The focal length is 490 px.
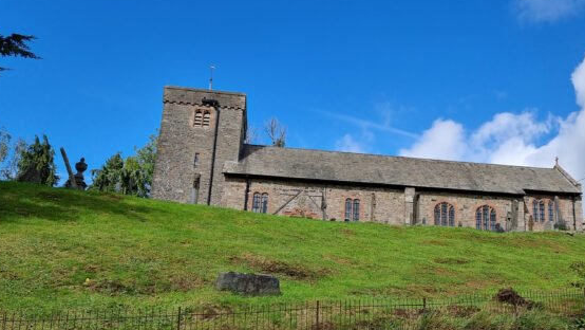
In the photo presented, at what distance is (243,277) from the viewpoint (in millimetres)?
14857

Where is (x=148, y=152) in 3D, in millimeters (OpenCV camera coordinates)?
(-17410, -1459, 58780)

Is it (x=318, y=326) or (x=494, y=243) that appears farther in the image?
(x=494, y=243)

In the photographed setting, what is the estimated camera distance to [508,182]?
138 ft

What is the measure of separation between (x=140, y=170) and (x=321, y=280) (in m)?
43.5

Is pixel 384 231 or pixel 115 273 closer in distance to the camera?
pixel 115 273

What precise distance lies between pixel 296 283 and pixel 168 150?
981 inches

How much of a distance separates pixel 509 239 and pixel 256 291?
21.5 meters

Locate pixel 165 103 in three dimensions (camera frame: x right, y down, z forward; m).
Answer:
(-10.57, -5.12, 40.46)

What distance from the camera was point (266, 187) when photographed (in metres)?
37.7

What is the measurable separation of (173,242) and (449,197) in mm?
26171

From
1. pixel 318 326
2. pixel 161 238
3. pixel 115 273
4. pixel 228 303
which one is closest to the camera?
pixel 318 326

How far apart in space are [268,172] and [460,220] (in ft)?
52.7

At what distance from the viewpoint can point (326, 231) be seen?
90.9ft

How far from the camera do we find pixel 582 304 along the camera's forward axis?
14.4 meters

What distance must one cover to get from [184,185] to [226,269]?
2163 cm

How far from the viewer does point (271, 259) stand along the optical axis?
63.7ft

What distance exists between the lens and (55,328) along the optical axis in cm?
1138

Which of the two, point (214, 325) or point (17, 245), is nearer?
point (214, 325)

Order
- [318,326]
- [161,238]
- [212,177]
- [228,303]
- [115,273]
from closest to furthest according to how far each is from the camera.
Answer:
[318,326]
[228,303]
[115,273]
[161,238]
[212,177]

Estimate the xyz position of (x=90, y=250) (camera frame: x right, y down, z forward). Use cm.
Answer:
(-752, 316, 1806)

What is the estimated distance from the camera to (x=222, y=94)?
41.3m

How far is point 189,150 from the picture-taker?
1541 inches
